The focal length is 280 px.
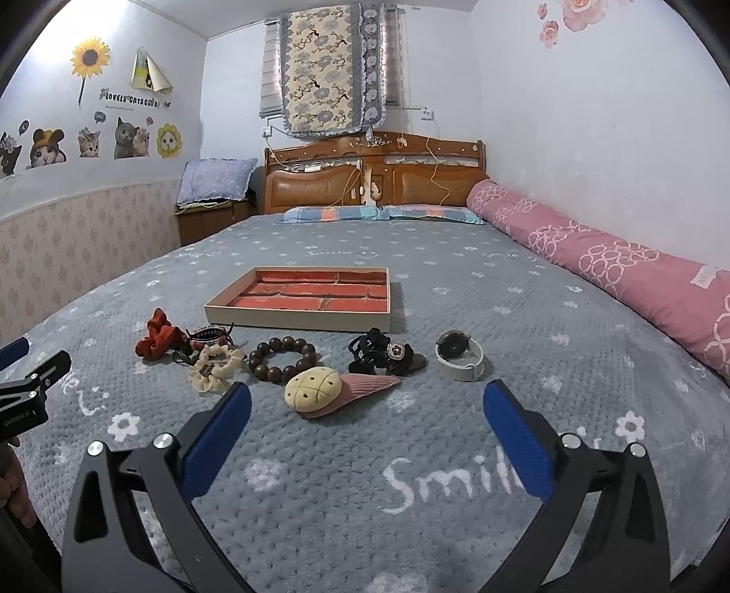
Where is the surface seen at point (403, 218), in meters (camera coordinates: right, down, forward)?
(0.228, -0.504, 1.707)

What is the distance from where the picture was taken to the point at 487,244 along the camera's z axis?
107.1 cm

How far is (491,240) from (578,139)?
0.66 metres

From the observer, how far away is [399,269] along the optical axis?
756 mm

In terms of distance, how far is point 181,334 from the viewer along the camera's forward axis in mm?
381

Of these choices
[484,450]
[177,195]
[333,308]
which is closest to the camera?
[484,450]

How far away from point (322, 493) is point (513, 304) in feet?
1.63

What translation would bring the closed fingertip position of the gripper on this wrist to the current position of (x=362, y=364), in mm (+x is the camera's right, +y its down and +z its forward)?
(-6, 41, 200)

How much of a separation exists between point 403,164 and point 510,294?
1.77m

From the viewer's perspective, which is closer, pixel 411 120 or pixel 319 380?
pixel 319 380

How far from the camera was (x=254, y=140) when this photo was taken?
202.7cm

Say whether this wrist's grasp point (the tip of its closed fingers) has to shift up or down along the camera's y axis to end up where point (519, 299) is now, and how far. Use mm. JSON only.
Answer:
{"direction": "up", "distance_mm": 37}

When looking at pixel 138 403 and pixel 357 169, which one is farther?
pixel 357 169

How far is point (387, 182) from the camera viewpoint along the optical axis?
6.559ft

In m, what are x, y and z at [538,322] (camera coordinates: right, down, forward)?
(0.311, 0.043, 0.441)

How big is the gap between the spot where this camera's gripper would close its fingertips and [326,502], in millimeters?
136

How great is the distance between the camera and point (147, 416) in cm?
23.2

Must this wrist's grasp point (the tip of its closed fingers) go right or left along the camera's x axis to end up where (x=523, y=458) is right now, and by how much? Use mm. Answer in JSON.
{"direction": "right", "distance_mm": 51}

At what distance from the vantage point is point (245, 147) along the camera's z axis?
204.7cm

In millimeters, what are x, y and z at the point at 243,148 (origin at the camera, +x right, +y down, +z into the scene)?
(-1081, -1323, 2053)

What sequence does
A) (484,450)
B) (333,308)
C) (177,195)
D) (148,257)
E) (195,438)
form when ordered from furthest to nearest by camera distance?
(177,195) > (148,257) > (333,308) > (484,450) > (195,438)

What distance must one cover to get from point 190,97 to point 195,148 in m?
0.52

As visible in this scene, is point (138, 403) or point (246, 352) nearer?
point (138, 403)

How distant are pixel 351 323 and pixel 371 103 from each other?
6.612ft

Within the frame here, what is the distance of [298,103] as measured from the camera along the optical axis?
1.81 meters

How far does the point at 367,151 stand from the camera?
200.2cm

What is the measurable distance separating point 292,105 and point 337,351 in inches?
87.70
